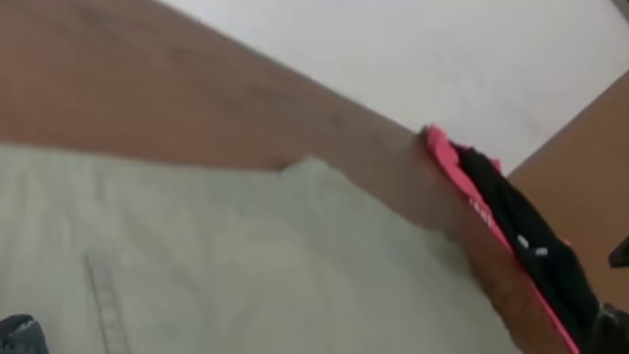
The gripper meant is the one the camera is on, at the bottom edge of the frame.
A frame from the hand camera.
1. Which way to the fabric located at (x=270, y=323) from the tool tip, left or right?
Should be left.
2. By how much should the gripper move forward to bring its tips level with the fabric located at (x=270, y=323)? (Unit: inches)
That'd be 8.5 inches.
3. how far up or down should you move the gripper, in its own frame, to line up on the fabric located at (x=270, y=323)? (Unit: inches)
It's 8.0 inches down.
